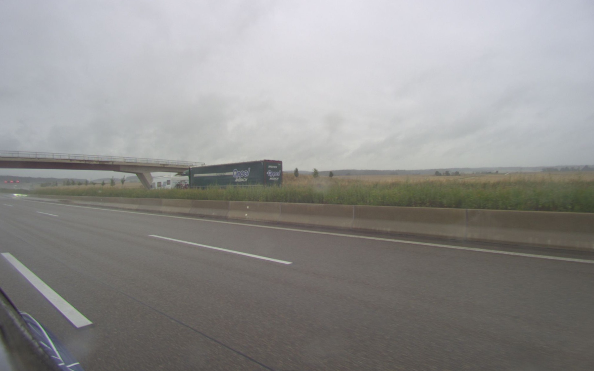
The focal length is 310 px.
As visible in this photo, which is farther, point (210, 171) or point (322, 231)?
point (210, 171)

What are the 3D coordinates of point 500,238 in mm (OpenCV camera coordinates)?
(5265, 1329, 7828)

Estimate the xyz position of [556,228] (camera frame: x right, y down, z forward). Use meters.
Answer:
(6.20, 1.02, 7.26)

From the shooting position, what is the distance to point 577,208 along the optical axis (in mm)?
7281

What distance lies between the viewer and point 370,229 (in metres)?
10.1

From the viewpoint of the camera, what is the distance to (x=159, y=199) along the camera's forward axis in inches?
819

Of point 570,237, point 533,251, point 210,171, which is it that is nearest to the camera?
point 533,251

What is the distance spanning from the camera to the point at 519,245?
7628mm

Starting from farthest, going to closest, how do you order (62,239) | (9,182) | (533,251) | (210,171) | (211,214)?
(210,171) → (211,214) → (9,182) → (62,239) → (533,251)

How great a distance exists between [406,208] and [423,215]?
0.54 metres

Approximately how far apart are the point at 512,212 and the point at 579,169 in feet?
6.46

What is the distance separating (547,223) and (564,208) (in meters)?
0.75

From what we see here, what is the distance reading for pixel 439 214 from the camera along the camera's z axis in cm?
894

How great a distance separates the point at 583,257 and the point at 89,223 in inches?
647

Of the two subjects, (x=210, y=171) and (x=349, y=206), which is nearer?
(x=349, y=206)

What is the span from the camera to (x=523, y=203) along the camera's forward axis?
801 centimetres

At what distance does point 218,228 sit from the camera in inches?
457

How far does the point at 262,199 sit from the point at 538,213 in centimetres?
990

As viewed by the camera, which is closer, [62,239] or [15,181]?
[62,239]

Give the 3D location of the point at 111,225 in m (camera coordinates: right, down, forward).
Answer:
(-7.44, 1.66, 12.71)

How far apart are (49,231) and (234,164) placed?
2275 centimetres

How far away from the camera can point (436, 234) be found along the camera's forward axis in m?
8.79

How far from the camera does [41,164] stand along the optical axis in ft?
187
